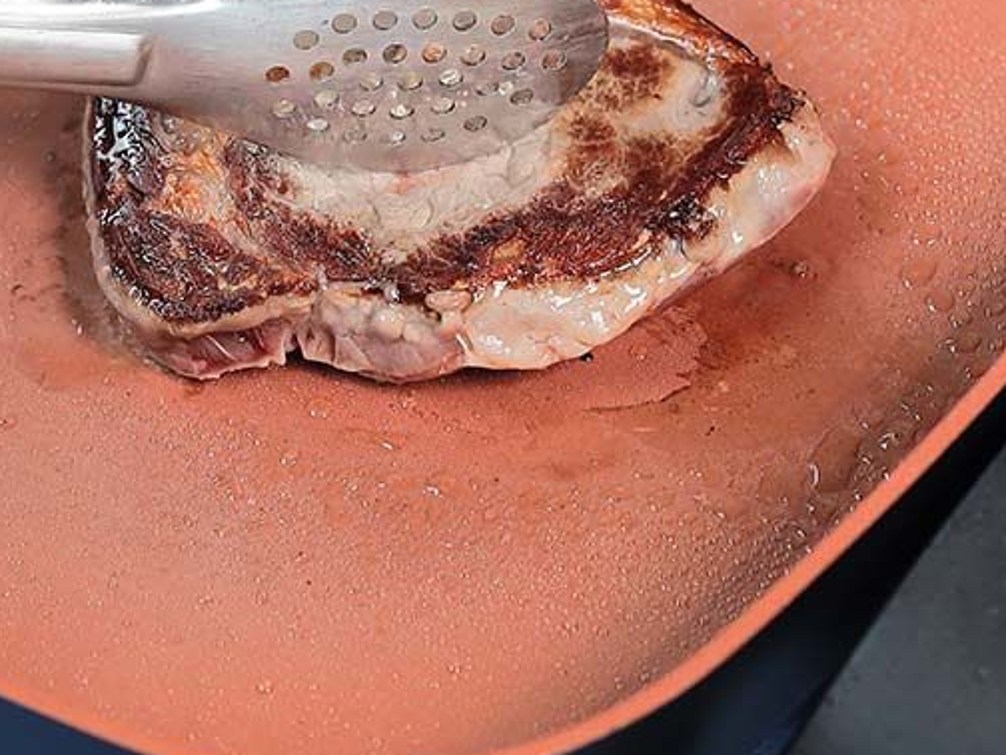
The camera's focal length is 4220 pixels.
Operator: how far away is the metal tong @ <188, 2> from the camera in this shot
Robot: around 0.662 m
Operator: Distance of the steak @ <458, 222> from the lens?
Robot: around 0.680 m
